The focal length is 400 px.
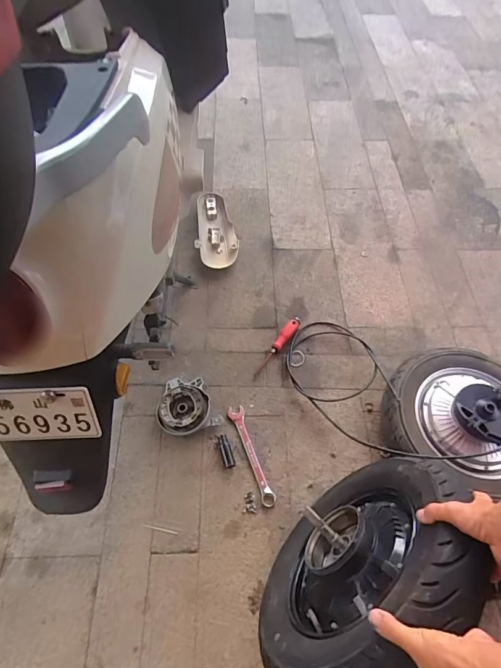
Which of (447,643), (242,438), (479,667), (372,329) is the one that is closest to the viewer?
(479,667)

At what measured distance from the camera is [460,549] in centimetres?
49.7

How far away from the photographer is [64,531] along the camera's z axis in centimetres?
83.9

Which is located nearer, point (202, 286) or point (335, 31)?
point (202, 286)

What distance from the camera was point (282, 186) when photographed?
53.05 inches

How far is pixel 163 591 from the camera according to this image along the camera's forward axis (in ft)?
2.584

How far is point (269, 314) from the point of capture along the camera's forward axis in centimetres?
111.7

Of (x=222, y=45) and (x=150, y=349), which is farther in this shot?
(x=222, y=45)

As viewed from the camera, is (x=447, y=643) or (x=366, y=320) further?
(x=366, y=320)

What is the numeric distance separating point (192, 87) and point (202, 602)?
1.187m

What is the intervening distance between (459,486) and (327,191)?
1.046 m

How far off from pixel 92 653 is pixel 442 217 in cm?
145.9

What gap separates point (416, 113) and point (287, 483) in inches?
59.33

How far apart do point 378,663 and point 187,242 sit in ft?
3.439

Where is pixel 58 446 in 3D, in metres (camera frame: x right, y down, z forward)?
(-0.275, 0.160, 0.575)

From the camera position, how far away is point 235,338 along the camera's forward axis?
3.554ft

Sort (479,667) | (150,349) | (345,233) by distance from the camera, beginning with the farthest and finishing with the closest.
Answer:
(345,233)
(150,349)
(479,667)

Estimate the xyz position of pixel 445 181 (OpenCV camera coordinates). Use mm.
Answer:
(681, -533, 1403)

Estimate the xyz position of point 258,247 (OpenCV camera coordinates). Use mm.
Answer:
(26, -264, 1236)

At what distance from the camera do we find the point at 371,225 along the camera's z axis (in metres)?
1.293

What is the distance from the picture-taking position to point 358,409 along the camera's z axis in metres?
0.989

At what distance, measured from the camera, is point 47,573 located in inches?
31.40

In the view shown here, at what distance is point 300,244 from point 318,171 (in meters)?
0.335
